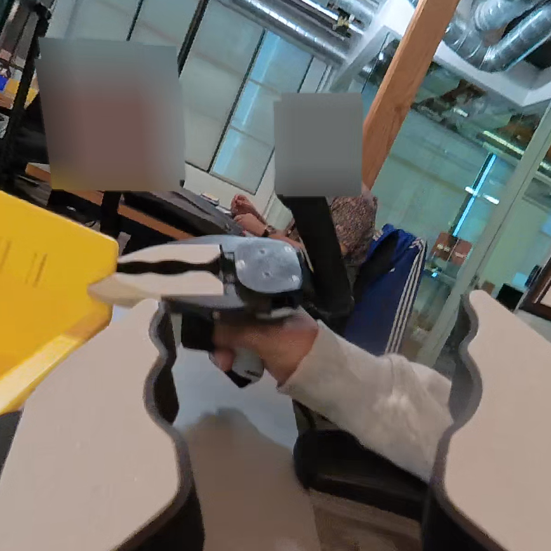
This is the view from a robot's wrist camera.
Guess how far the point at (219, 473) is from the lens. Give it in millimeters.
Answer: approx. 327 mm
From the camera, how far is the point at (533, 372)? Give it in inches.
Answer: approx. 3.5 in
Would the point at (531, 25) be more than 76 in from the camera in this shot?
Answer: yes
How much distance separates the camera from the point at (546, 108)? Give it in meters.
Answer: approx. 3.977 m
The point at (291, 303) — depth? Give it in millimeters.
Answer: approx. 356 mm
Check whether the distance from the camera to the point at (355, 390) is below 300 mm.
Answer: no
